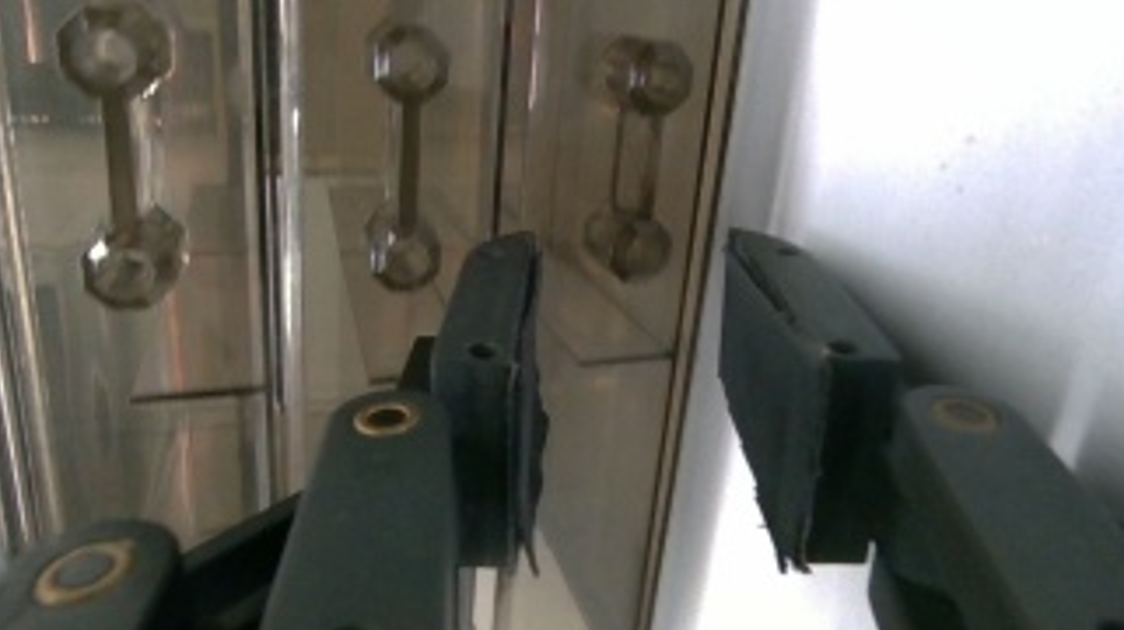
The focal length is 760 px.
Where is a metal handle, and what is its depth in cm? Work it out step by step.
Pixel: (113, 36)
Edges: (111, 3), (135, 307)
Apparent size = √((135 - 111)² + (307 - 3)²) = 305 px
Physical size ≈ 3.6 cm
Depth = focal length · physical size / apparent size = 760 · 3.6 / 305 = 9.0 cm
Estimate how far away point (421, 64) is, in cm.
9.9
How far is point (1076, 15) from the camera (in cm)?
7.1
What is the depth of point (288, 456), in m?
0.10
